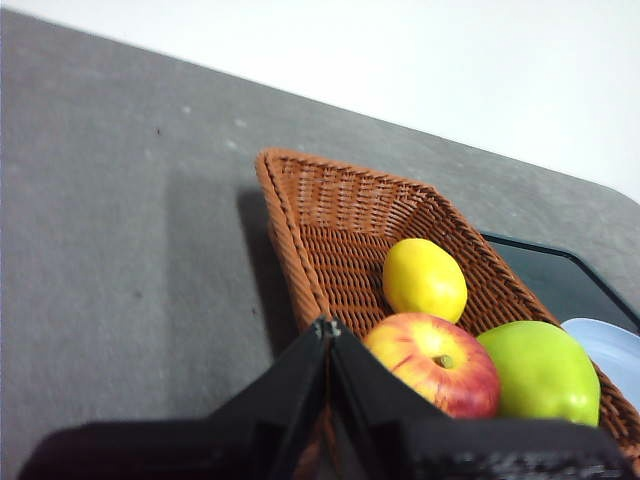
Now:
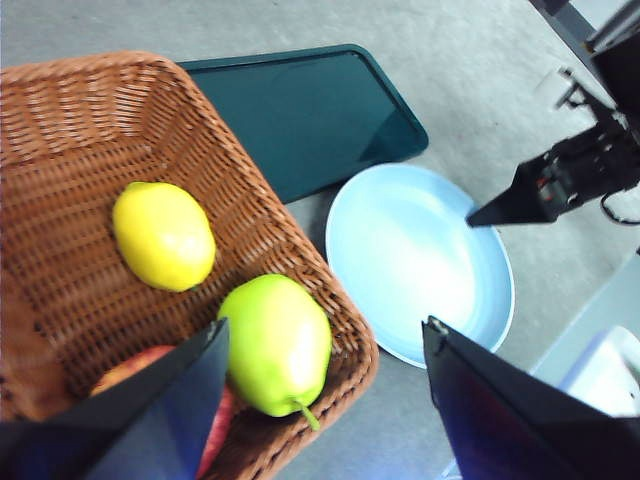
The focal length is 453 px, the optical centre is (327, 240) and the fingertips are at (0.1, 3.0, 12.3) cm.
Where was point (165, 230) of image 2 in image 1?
[430, 267]
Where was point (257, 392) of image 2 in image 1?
[524, 399]
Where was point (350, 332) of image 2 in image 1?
[615, 415]
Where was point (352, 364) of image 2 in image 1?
[625, 443]
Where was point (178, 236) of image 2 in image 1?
[440, 276]
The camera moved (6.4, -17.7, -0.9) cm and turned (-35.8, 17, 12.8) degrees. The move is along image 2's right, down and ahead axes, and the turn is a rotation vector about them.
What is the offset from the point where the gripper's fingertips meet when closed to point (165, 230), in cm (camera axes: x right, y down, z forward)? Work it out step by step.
In image 1: (430, 267)
Lens distortion: small
With the camera's turn undone = (430, 267) rotated by (35.8, -17, -12.8) degrees = (264, -57)
Shift in y = -57 - 230 = -287 px
Pixels from centre = -57 - 240 = -297 px
Depth = (focal length × move down - pixels from centre × move ahead) / shift = (453 × (-17.7) - (-297) × (-0.9)) / (-287) = (-8018.1 - 267.3) / (-287) = -8285.4 / (-287) = 28.9 cm
Right of the camera = (x - centre x) × depth / focal length = (165 - 327) × 28.9 / 453 = -10.3 cm
Down from the camera = (y - centre y) × depth / focal length = (230 - 240) × 28.9 / 453 = -0.6 cm
Offset = (right, down, depth) - fingertips = (-10.3, -0.6, 28.9) - (0.1, 3.0, 12.3) = (-10.4, -3.6, 16.6) cm
Would the fingertips close on that exact spot? no
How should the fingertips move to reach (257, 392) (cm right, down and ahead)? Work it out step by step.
In image 1: (524, 399)
Lens distortion: small
With the camera's turn undone = (524, 399) rotated by (35.8, -17, -12.8) degrees = (373, 75)
Shift in y = 75 - 392 = -317 px
Pixels from centre = 75 - 240 = -165 px
Depth = (focal length × move down - pixels from centre × move ahead) / shift = (453 × (-17.7) - (-165) × (-0.9)) / (-317) = (-8018.1 - 148.5) / (-317) = -8166.6 / (-317) = 25.8 cm
Right of the camera = (x - centre x) × depth / focal length = (257 - 327) × 25.8 / 453 = -4.0 cm
Down from the camera = (y - centre y) × depth / focal length = (392 - 240) × 25.8 / 453 = 8.7 cm
Offset = (right, down, depth) - fingertips = (-4.0, 8.7, 25.8) - (0.1, 3.0, 12.3) = (-4.1, 5.7, 13.5) cm
Would the fingertips close on that exact spot? no
